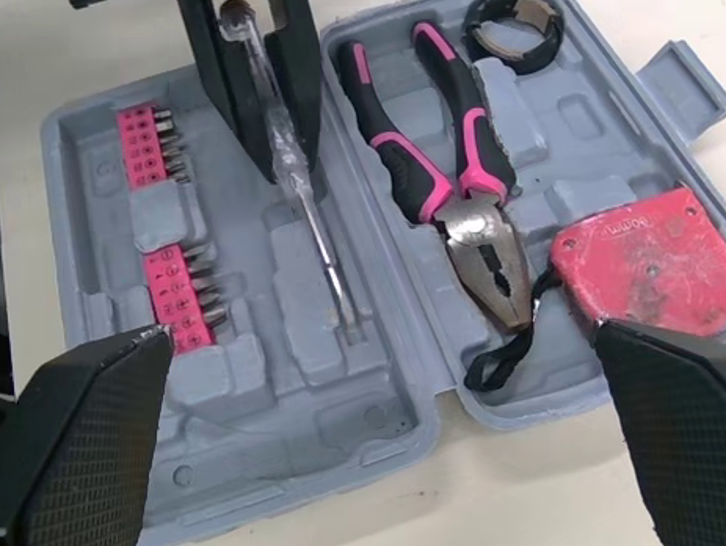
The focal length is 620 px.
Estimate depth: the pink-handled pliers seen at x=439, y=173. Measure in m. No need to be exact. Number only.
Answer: 0.24
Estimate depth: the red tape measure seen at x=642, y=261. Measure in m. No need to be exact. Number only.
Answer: 0.22
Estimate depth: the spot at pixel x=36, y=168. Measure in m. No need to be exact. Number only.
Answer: 0.28
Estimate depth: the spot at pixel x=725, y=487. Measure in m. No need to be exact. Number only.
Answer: 0.07
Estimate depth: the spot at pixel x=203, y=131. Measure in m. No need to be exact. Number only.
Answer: 0.28
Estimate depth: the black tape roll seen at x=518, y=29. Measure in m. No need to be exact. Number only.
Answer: 0.30
